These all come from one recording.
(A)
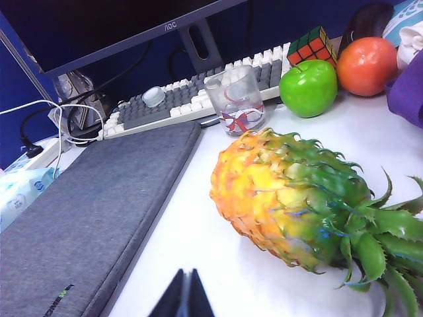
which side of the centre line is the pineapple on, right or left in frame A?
Right
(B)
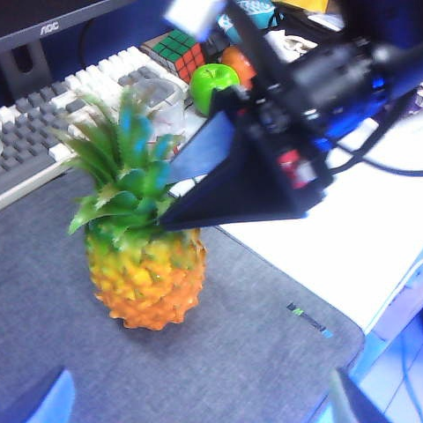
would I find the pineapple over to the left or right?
Left
